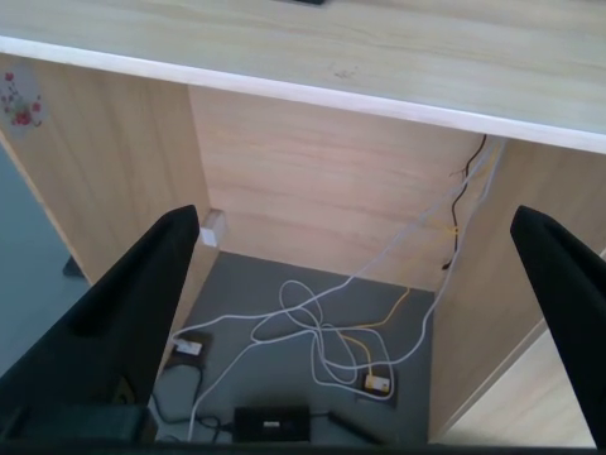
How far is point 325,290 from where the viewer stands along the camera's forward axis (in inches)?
52.50

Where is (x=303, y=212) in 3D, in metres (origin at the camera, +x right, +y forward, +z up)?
(0.003, 1.188, 0.041)

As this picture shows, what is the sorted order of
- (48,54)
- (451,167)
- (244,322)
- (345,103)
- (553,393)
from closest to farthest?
1. (345,103)
2. (48,54)
3. (553,393)
4. (451,167)
5. (244,322)

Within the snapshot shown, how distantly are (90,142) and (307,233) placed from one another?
680 mm

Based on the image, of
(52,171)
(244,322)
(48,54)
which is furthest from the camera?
(244,322)

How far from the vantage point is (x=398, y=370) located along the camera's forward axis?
46.04 inches

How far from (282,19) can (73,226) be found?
18.74 inches

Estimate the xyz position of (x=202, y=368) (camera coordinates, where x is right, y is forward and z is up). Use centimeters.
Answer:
(-28.5, 119.5, -40.2)

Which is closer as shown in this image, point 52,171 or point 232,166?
point 52,171

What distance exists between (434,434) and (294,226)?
2.198 ft

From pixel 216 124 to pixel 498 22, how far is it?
2.251 ft

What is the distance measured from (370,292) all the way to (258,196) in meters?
0.473

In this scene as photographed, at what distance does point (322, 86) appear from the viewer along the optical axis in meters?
0.368

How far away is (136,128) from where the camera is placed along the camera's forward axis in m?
0.801

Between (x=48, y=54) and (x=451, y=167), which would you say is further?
(x=451, y=167)

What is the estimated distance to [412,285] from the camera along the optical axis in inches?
51.73

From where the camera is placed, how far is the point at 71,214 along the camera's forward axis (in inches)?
26.84

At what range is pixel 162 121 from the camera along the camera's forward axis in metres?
0.884

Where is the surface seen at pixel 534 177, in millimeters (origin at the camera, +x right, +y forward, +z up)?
(404, 700, 87)

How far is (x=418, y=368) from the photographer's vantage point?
1167 millimetres

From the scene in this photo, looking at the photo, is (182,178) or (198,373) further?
(198,373)

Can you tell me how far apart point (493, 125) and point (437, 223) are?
29.95 inches

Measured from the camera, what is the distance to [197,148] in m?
1.070
